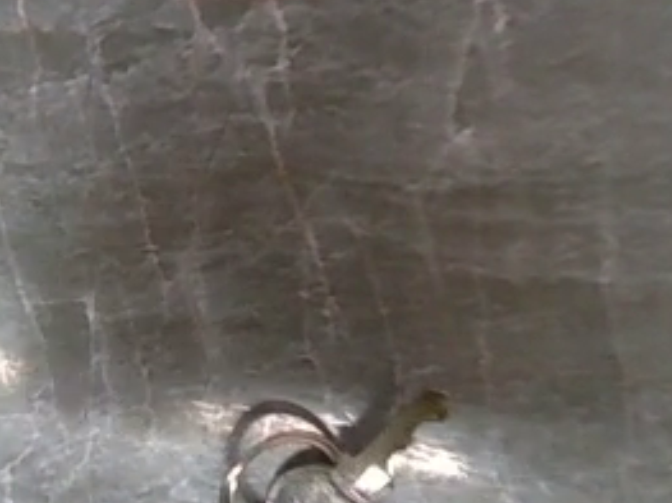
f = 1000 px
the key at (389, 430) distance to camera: 124 mm
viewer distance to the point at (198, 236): 117 mm
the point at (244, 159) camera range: 114 mm
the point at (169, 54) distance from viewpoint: 111 mm
